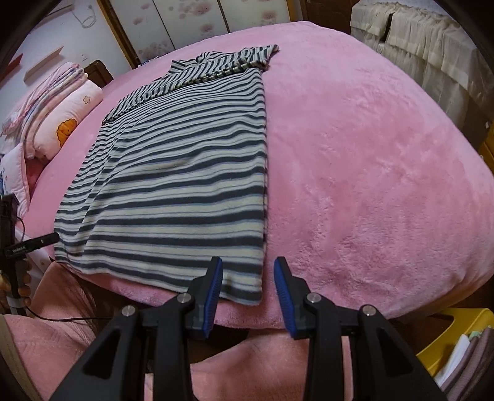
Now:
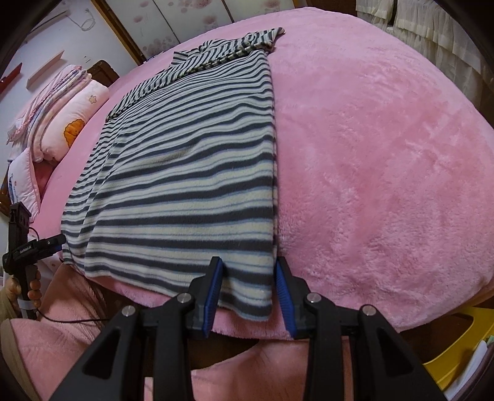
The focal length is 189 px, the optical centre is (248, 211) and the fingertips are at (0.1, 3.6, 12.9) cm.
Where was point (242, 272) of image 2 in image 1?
[237, 264]
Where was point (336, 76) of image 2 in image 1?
[322, 98]
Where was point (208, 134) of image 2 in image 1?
[208, 147]
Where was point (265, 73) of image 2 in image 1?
[260, 93]
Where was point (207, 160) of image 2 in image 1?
[207, 170]
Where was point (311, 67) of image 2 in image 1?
[301, 89]
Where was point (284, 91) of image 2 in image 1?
[276, 111]
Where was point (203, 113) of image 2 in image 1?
[203, 126]
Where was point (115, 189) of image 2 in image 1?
[117, 191]
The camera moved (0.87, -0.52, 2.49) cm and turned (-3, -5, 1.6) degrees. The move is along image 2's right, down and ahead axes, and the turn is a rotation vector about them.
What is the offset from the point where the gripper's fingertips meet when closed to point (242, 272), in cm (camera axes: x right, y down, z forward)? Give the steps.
Match in image 1: (237, 264)
Lens distortion: small
Without the rotation = (237, 264) rotated by (3, 5, -1.6) degrees = (255, 253)
Disparity in y = 253 − 272 = -19 px
Pixels from centre = 253 − 211 = 42 px
Depth = (focal length × move down − pixels from centre × move ahead) / disparity = (189 × (-0.52) − 42 × 2.49) / (-19) = (-98.28 − 104.58) / (-19) = -202.86 / (-19) = 10.7 cm
Right of the camera ≈ -0.4 cm
Down from the camera ≈ 3.6 cm
From the fingertips = (right, down, depth) − fingertips = (-0.4, 3.6, 10.7) − (0.1, 3.6, 12.9) = (-0.5, 0.0, -2.2) cm
Would the fingertips close on that exact spot? yes
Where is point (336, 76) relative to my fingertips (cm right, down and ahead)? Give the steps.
Match in image 1: (322, 98)
Lens distortion: too large to triangulate
Depth ≈ 14.4 cm
Right of the camera ≈ 9.2 cm
Down from the camera ≈ -14.3 cm
From the fingertips = (right, down, depth) − fingertips = (9.2, -14.3, 14.4) − (0.1, 3.6, 12.9) = (9.1, -17.9, 1.5) cm
Would the fingertips close on that exact spot? no
